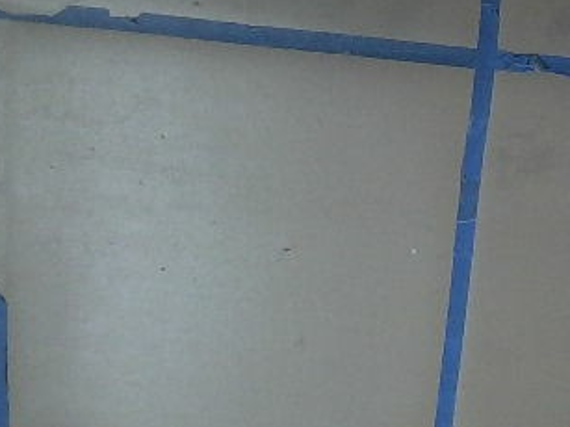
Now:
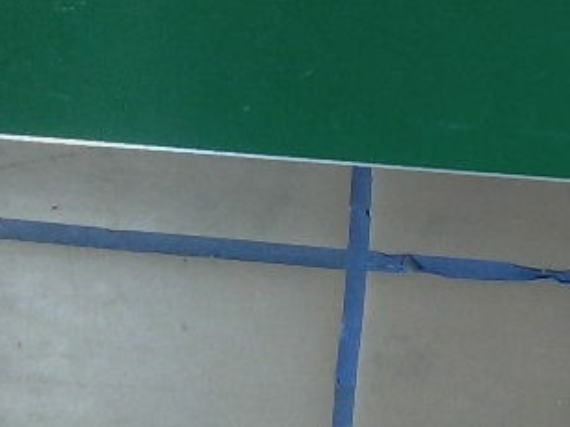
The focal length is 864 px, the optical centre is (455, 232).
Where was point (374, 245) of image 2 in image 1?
[502, 45]
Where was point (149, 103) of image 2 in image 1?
out of view
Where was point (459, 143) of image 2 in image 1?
out of view
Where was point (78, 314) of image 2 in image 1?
[219, 108]
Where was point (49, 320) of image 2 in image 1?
[191, 113]
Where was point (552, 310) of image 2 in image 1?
out of view
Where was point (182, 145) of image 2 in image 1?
out of view
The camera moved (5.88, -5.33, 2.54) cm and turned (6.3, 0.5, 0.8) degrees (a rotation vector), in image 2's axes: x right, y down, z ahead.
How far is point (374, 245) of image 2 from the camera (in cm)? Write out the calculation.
Match in image 1: (502, 45)
Lens distortion: small
Corrected for the turn = (502, 45) rotated by (-6.3, -0.5, -0.8) degrees = (492, 142)
Disparity in x = 492 − 374 = 118 px
Pixels from centre = 492 − 455 = 37 px
Depth = (focal length × move right − pixels from centre × move ahead) ÷ disparity = (864 × 5.88 − 37 × 2.54) ÷ 118 = (5080.32 − 93.98) ÷ 118 = 4986.34 ÷ 118 = 42.3 cm
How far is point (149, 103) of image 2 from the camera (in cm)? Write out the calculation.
Match in image 1: out of view, so can't triangulate
Estimated depth ≈ 34.1 cm
